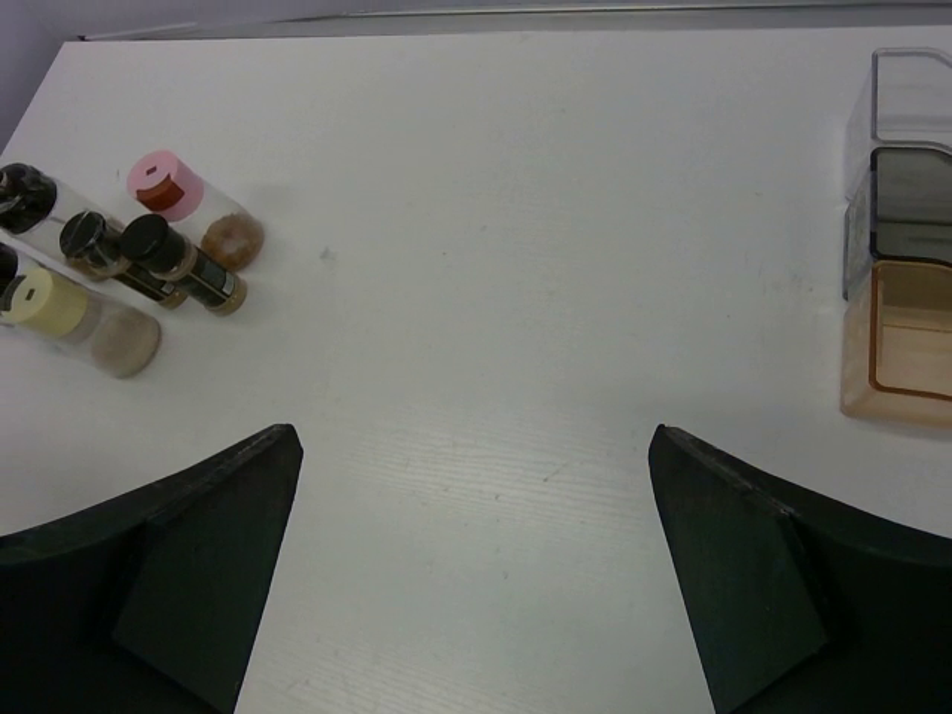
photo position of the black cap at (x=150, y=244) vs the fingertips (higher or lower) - Higher
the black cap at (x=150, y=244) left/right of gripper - Left
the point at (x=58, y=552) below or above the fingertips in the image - Below
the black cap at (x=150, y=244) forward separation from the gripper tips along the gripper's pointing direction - 10.1 inches
